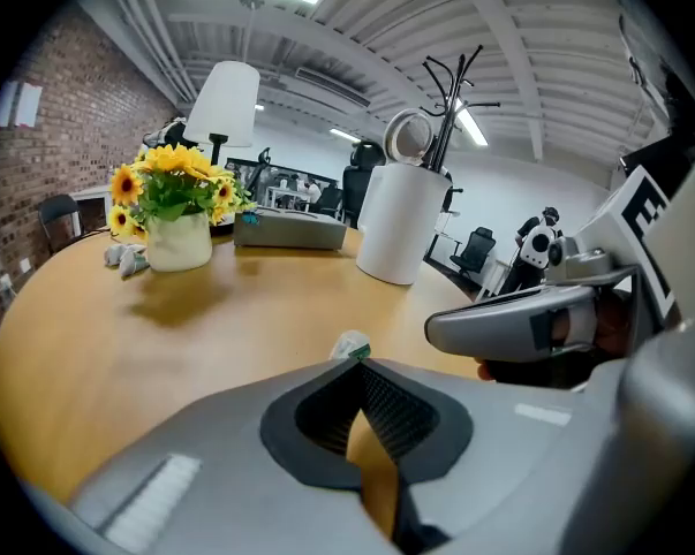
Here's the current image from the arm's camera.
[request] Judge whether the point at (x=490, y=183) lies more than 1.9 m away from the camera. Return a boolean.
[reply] True
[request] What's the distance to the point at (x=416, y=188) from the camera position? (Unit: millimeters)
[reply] 238 mm.
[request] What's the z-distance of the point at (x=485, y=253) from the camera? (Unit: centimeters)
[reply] Estimated at 249.8 cm.
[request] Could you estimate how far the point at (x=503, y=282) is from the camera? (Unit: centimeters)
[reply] The depth is 250.4 cm.
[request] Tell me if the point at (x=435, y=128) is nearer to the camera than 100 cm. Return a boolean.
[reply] False
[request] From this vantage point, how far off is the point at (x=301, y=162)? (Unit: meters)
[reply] 4.258 m.
